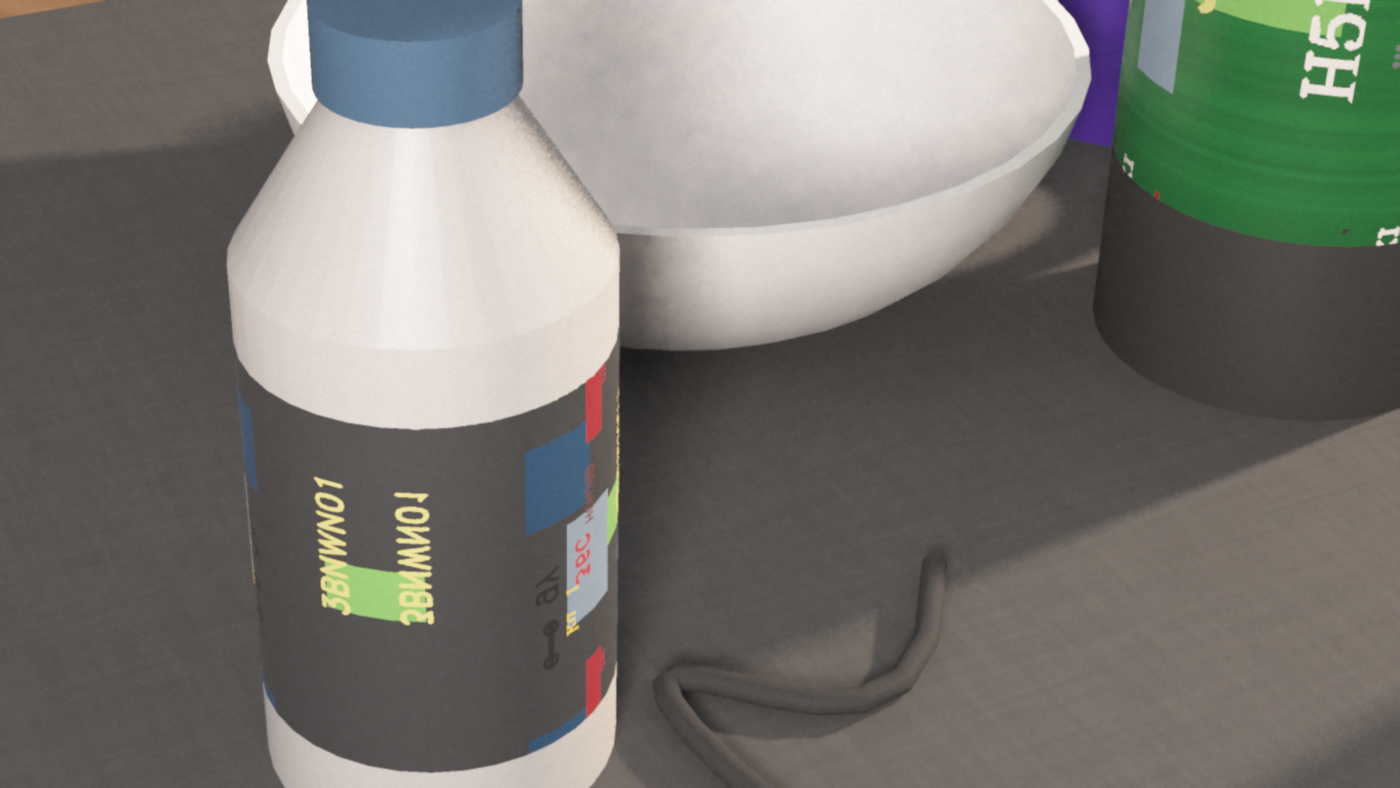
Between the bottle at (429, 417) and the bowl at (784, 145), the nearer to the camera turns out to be the bottle.
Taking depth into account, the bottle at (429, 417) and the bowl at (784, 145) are 250 mm apart.
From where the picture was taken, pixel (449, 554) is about 375 mm away.
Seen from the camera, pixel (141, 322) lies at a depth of 537 mm.
